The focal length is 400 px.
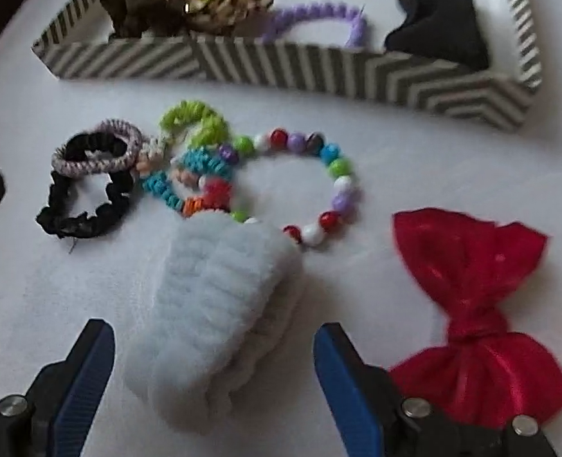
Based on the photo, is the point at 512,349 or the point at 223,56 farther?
the point at 223,56

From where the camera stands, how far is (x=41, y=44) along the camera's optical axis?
0.235 meters

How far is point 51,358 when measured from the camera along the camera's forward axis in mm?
170

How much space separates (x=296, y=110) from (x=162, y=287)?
0.116 meters

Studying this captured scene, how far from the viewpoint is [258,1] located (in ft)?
0.747

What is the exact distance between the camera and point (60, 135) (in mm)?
232

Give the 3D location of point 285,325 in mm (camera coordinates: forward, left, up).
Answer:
(152, -2, -38)

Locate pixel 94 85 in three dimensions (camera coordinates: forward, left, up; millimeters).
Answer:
(246, 130, 104)

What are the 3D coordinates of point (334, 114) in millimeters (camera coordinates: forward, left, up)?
(198, -29, 58)

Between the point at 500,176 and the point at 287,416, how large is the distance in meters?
0.146

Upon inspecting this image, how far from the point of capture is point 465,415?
11.7 cm

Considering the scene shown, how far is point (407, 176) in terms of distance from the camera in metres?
0.178

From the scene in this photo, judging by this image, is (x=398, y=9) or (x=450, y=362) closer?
(x=450, y=362)

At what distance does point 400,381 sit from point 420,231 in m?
0.059

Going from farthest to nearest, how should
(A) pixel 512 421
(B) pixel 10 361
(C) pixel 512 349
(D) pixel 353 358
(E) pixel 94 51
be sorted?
(E) pixel 94 51, (B) pixel 10 361, (C) pixel 512 349, (D) pixel 353 358, (A) pixel 512 421

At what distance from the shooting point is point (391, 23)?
0.219 m

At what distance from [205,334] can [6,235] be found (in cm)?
17.3

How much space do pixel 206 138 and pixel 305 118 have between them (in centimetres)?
5.3

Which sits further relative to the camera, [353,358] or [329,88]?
[329,88]

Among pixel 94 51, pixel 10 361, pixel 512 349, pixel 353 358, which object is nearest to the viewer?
pixel 353 358

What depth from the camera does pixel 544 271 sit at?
0.491ft

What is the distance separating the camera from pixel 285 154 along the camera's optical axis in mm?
193

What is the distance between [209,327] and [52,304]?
0.114 meters
